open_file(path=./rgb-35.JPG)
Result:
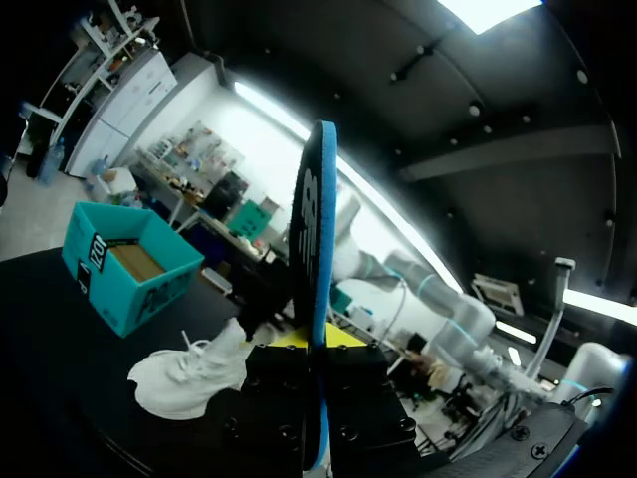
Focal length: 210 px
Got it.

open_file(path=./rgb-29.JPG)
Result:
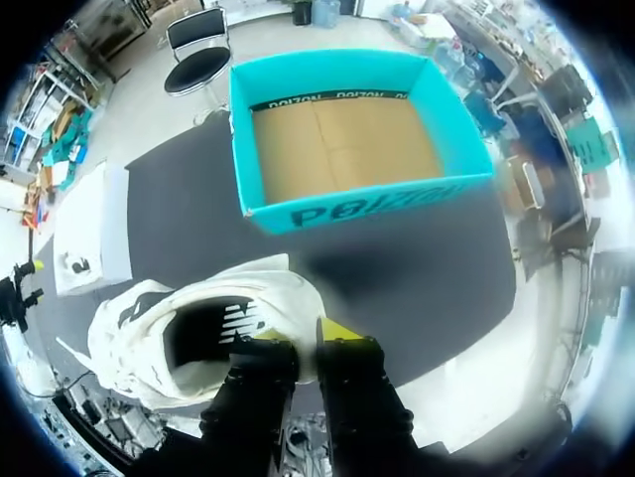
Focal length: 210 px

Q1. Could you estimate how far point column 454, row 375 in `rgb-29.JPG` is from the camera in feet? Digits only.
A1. 3.4

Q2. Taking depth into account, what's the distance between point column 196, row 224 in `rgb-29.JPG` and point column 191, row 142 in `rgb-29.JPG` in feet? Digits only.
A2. 0.7

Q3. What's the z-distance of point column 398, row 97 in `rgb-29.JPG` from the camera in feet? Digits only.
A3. 1.3

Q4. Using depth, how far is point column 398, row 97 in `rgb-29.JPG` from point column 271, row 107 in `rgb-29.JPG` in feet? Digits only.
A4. 1.0

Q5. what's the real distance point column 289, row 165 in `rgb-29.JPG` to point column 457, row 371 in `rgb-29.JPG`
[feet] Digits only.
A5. 5.6

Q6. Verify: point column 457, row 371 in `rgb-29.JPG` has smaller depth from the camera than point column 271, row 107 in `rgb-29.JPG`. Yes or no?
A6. No

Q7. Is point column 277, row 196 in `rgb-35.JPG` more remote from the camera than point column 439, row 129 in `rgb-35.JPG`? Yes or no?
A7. Yes

